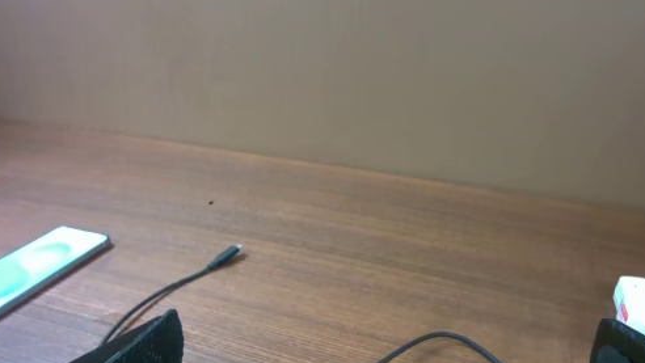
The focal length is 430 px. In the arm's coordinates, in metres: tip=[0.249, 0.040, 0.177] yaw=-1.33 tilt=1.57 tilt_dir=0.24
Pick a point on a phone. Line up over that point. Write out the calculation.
Phone: pixel (17, 275)
Where the gripper would land: below the picture
Offset right in the picture ≈ -0.330 m
Offset up in the picture ≈ 0.238 m
Picture right, in the arm's axes = (cos(yaw), sin(yaw)) = (cos(-1.33), sin(-1.33)) = (0.238, -0.971)
Picture up, in the arm's axes = (-sin(yaw), cos(yaw)) = (0.971, 0.238)
Move = offset right × picture right + offset up × picture up = -0.330 × (0.238, -0.971) + 0.238 × (0.971, 0.238) = (0.153, 0.377) m
Target = tip + move = (0.249, 0.040) + (0.153, 0.377) = (0.402, 0.417) m
Distance to move = √(0.153² + 0.377²) = 0.407 m
Lined up before moving (within 0.02 m)? 0.407 ≥ 0.02, so no
